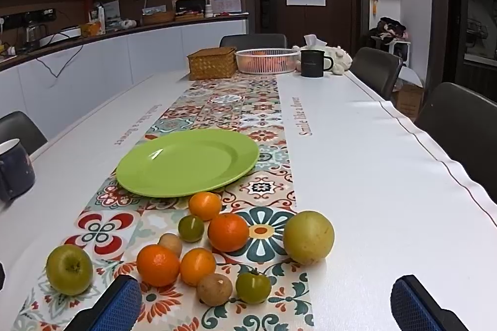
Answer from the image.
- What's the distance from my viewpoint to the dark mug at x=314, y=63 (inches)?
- 39.8 inches
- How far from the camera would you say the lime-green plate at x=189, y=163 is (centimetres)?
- 46.3 centimetres
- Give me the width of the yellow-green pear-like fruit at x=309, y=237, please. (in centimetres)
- 4.7 centimetres
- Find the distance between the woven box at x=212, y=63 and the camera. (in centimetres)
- 103.3 centimetres
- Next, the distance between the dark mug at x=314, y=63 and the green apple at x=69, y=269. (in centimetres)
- 100.2 centimetres
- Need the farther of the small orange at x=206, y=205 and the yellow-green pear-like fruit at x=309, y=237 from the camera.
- the small orange
